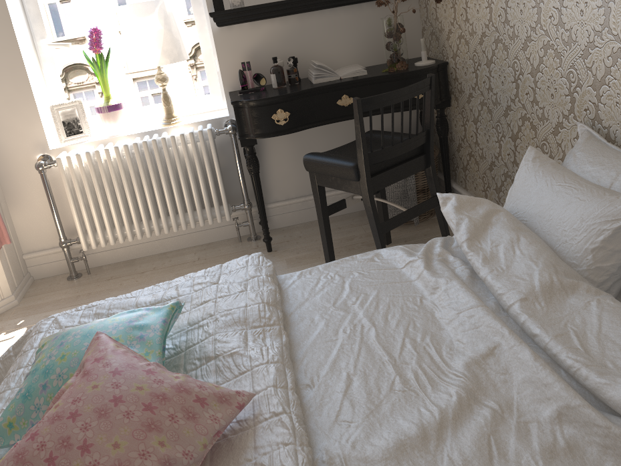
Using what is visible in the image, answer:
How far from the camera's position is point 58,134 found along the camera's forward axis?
3071mm

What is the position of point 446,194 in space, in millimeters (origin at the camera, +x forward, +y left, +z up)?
(1751, -406, 114)

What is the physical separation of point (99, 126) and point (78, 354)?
2327 mm

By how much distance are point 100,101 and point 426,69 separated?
1.80 meters

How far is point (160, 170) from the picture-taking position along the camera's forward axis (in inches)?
120

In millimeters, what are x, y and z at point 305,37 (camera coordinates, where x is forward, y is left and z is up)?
(3066, 29, 1042)

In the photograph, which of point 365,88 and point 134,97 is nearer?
point 365,88

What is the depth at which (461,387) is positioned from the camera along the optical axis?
1.17m

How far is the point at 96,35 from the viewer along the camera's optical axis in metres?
2.99

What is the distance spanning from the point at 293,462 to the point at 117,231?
236 cm

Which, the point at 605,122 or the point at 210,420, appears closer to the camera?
the point at 210,420

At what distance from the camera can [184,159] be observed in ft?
10.5

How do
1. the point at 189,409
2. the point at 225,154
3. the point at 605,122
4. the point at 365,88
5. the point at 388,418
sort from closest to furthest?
the point at 189,409
the point at 388,418
the point at 605,122
the point at 365,88
the point at 225,154

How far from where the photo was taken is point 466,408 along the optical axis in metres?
1.13

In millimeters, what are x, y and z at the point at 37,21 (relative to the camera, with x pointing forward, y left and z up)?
(3050, 1455, 1123)

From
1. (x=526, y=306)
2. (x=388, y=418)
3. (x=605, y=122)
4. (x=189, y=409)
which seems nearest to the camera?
(x=189, y=409)

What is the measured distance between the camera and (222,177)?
315 cm

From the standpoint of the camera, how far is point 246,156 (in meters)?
2.92

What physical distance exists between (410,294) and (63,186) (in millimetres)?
2281

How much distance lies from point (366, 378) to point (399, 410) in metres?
0.12

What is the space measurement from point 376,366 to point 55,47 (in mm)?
2642

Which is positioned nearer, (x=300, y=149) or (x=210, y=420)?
(x=210, y=420)

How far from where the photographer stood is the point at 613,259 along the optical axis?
1382 millimetres
